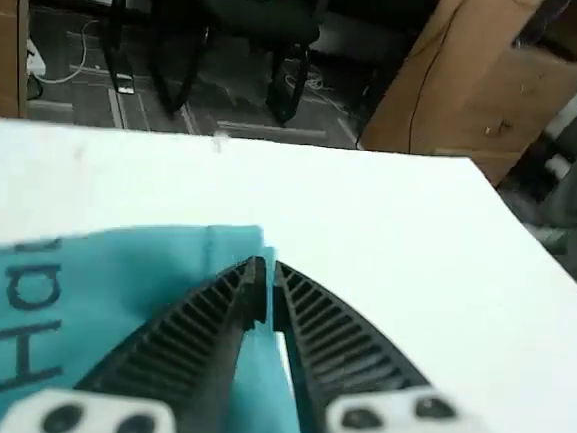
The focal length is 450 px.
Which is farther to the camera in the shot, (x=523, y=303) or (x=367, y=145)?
(x=367, y=145)

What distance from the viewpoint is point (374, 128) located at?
1.88 metres

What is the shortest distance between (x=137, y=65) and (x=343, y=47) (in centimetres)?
109.2

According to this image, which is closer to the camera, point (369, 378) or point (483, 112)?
point (369, 378)

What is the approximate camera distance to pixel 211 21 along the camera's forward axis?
1382mm

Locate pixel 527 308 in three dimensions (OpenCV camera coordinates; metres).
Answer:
(0.137, 0.053, 0.259)

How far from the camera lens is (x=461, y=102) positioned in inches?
59.71

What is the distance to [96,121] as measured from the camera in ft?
4.57

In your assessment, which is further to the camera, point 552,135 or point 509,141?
point 552,135

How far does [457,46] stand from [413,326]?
5.030 feet

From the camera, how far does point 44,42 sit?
5.226ft

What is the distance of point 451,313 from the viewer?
0.24 metres

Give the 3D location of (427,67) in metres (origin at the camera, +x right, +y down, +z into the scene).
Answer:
(0.507, -0.544, 1.639)

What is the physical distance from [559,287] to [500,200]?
3.05 inches

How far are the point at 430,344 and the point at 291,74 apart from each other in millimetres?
1872

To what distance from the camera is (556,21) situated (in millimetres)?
1641

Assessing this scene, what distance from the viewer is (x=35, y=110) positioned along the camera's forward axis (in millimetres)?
1335

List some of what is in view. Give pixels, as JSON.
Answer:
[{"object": "teal shirt", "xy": [110, 287]}]
